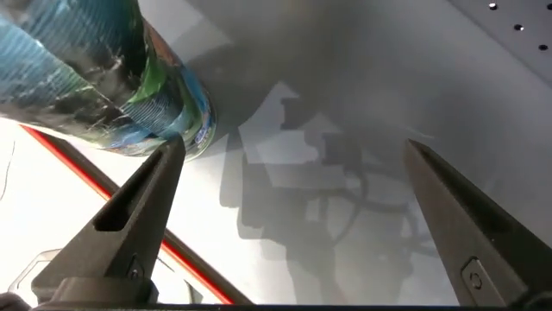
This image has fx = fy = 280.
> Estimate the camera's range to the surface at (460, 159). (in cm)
24.9 centimetres
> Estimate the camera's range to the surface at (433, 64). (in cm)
25.9 centimetres
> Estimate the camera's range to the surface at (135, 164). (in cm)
21.2 centimetres
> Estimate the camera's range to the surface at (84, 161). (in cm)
21.2 centimetres
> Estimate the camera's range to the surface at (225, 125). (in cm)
22.9 centimetres
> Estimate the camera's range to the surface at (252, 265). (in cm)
21.6 centimetres
